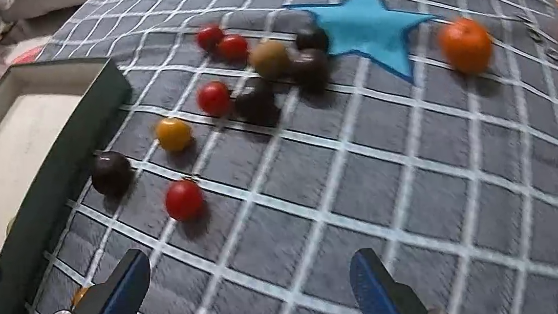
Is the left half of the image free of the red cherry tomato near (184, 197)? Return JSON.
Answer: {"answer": "no"}
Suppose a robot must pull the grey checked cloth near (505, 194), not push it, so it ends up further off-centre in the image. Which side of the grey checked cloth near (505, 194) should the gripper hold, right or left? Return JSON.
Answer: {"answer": "right"}
